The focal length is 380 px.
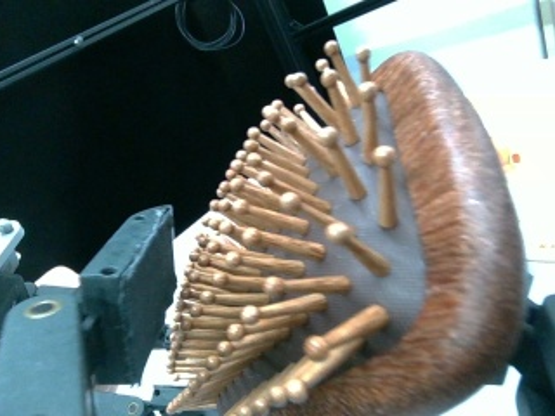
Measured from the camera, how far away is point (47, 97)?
1101 millimetres

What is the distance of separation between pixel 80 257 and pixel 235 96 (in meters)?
0.84

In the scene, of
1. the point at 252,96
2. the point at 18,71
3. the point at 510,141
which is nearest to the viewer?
the point at 510,141

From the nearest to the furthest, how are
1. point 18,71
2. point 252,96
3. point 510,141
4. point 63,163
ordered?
point 510,141 → point 18,71 → point 63,163 → point 252,96

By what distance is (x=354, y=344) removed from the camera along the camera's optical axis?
64 millimetres

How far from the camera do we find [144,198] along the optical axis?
1.35 meters

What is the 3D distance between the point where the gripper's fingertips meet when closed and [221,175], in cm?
145.1

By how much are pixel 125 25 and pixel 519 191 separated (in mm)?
1271

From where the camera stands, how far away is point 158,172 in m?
1.37

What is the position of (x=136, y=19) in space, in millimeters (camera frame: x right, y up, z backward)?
(-456, 608, -1181)

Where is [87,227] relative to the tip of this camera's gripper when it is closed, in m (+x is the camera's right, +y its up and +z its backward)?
(-0.651, -0.062, -1.133)

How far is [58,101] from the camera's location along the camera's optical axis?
1.12m

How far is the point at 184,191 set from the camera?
1.45 metres

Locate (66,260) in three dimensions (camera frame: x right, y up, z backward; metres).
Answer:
(-0.713, -0.179, -1.224)

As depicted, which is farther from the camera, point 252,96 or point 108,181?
point 252,96

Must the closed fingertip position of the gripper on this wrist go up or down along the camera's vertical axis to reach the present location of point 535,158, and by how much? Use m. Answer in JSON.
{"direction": "up", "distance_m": 0.032}

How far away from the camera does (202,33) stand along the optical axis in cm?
140.9

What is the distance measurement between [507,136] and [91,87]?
1.26 meters

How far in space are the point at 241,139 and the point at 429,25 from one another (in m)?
0.81

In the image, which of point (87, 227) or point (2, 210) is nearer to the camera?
point (2, 210)

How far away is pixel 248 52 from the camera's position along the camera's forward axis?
1.50 m

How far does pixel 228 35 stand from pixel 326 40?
378mm

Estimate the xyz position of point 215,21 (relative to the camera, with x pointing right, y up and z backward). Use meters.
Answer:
(-0.236, 0.714, -1.424)

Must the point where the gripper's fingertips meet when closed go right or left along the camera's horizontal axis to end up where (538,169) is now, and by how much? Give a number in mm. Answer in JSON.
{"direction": "right", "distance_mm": 135}

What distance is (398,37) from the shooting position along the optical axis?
1482 mm

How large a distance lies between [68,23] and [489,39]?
1.36 m

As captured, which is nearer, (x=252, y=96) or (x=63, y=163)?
(x=63, y=163)
